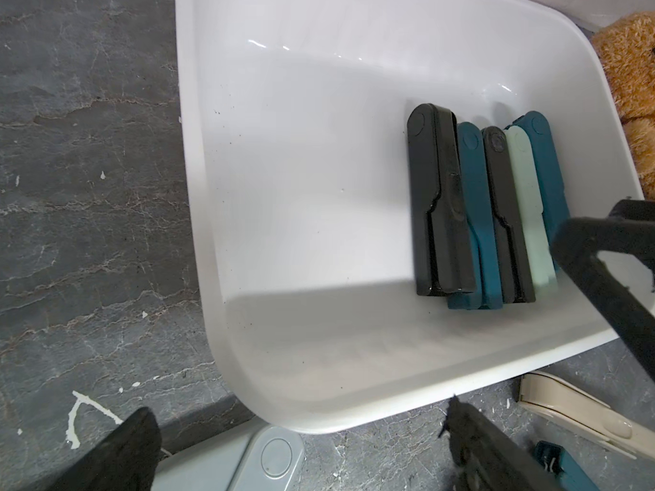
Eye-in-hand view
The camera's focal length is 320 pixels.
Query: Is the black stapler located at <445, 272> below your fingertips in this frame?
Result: no
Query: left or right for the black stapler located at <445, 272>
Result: right
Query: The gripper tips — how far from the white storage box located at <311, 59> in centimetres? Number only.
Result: 23.9
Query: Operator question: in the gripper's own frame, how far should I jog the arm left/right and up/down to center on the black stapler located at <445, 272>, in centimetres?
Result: right by 9.7; down by 2.6
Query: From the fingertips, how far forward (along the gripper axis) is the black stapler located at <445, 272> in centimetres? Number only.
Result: 13.1
